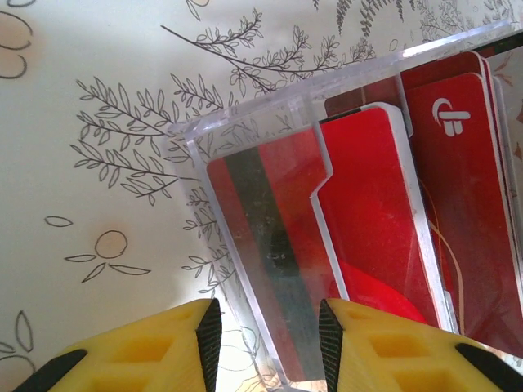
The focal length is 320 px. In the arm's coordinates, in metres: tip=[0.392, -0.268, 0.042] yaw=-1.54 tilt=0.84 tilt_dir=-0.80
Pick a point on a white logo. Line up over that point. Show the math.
White logo: at (451, 118)
Going straight down, the gripper lands at: (226, 298)
Error right in the image ≈ 0.028 m
Error up in the image ≈ 0.053 m
Image right, in the arm's axes = (cos(yaw), sin(yaw)) = (cos(-1.54), sin(-1.54)) = (0.031, -1.000)
Image up, in the arm's axes = (-sin(yaw), cos(yaw)) = (1.000, 0.031)
Move = error right * image right + error up * image up = 0.028 * (0.031, -1.000) + 0.053 * (1.000, 0.031) = (0.054, -0.026) m
Target = tip + move = (0.392, -0.268) + (0.054, -0.026) = (0.446, -0.294) m
Length of the move = sqrt(0.054^2 + (-0.026)^2) = 0.060 m
Lined up already (within 0.02 m)? 0.060 >= 0.02, so no
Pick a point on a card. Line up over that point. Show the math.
Card: at (454, 138)
Going straight down, the gripper lands at: (226, 298)
Error right in the image ≈ 0.030 m
Error up in the image ≈ 0.048 m
Image right, in the arm's axes = (cos(yaw), sin(yaw)) = (cos(-1.54), sin(-1.54)) = (0.031, -1.000)
Image up, in the arm's axes = (-sin(yaw), cos(yaw)) = (1.000, 0.031)
Move = error right * image right + error up * image up = 0.030 * (0.031, -1.000) + 0.048 * (1.000, 0.031) = (0.049, -0.029) m
Target = tip + move = (0.392, -0.268) + (0.049, -0.029) = (0.441, -0.297) m
Length of the move = sqrt(0.049^2 + (-0.029)^2) = 0.057 m
Lined up already (within 0.02 m)? 0.057 >= 0.02, so no
